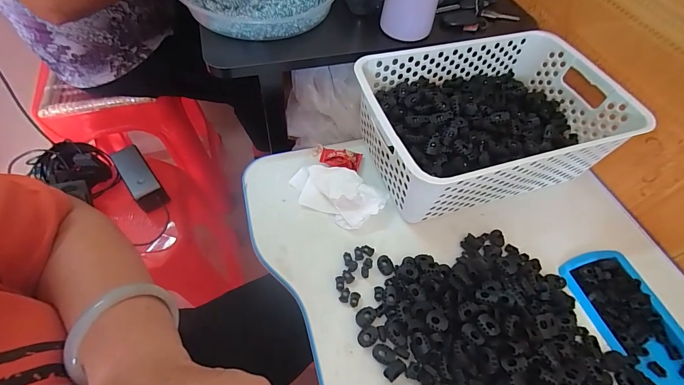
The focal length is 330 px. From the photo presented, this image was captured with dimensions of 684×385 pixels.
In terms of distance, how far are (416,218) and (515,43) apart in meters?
0.314

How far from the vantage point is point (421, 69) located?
467mm

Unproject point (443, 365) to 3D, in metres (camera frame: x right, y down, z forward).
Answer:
(0.095, 0.164, 0.316)

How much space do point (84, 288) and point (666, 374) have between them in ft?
1.844

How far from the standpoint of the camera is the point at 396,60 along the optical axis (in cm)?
44.2

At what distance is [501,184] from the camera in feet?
1.289

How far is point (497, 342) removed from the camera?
31.1 centimetres

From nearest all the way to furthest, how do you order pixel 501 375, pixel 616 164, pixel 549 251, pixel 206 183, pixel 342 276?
pixel 501 375 → pixel 342 276 → pixel 549 251 → pixel 616 164 → pixel 206 183

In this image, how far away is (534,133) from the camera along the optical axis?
0.451m

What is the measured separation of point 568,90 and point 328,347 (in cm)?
48.4

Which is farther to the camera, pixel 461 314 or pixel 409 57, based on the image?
pixel 409 57

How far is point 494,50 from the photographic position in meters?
0.492

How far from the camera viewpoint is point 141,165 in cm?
61.5

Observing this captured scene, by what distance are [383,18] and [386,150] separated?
214 millimetres

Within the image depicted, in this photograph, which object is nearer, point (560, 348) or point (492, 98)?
point (560, 348)

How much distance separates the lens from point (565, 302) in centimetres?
36.8

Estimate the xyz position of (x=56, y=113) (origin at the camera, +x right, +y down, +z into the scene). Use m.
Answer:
(-0.648, -0.179, 0.748)

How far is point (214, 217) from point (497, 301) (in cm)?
81.4

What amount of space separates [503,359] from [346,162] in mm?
280

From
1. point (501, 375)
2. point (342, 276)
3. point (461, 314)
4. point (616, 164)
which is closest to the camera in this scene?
point (501, 375)

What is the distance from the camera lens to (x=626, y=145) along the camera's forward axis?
0.448 metres

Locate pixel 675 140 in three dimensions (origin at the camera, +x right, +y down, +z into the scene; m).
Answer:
(0.392, -0.060, 0.400)
